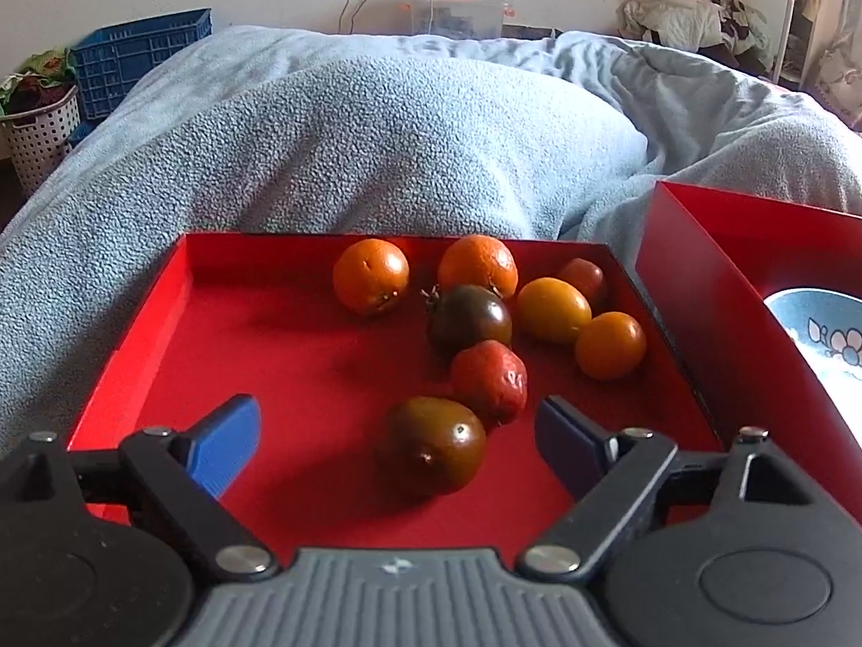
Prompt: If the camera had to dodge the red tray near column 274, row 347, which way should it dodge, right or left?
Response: right

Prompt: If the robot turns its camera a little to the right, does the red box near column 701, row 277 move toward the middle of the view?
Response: yes

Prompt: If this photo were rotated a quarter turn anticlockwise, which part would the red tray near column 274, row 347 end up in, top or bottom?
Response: bottom

